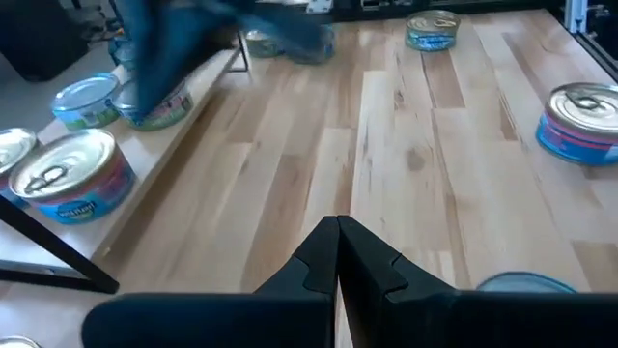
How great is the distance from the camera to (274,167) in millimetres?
360

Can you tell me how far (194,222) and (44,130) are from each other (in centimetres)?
26.0

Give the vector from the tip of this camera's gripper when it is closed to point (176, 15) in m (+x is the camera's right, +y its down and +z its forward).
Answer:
(-0.082, -0.105, 0.056)

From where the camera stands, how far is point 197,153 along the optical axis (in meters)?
0.397

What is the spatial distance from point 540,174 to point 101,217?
416 mm

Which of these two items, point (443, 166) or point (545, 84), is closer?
point (443, 166)

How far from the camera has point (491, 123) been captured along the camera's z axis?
0.366 meters

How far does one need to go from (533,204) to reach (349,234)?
0.274 metres

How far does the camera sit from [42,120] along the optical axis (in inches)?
90.49

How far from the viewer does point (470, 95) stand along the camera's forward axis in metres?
0.409

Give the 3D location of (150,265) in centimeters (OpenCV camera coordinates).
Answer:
(-14.9, 8.2, 28.9)

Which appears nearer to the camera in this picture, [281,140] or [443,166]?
[443,166]

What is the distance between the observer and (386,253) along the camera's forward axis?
75 mm

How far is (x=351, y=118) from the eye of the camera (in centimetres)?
40.7

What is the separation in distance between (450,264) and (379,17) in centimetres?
53.0

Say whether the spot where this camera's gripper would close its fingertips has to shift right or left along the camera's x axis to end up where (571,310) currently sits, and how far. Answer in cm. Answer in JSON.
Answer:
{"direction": "right", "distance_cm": 1.9}

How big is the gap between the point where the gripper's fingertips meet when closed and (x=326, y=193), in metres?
0.214

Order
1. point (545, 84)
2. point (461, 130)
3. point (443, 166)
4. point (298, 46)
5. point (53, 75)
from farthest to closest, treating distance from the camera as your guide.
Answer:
point (53, 75)
point (545, 84)
point (461, 130)
point (443, 166)
point (298, 46)

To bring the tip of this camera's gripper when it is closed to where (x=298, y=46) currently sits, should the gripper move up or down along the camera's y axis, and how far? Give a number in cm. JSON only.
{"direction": "up", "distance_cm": 8.5}

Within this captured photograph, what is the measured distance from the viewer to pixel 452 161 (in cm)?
33.1

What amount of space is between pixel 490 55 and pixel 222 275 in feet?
1.594

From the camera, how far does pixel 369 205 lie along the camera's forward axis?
0.306 metres

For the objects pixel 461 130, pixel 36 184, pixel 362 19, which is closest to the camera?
pixel 36 184

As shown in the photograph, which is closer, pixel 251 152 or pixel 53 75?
pixel 251 152

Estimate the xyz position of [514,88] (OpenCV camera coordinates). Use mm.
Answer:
(267, -116, 407)

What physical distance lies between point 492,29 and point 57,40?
3823mm

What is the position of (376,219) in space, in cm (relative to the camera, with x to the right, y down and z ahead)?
(6.1, 4.0, 29.3)
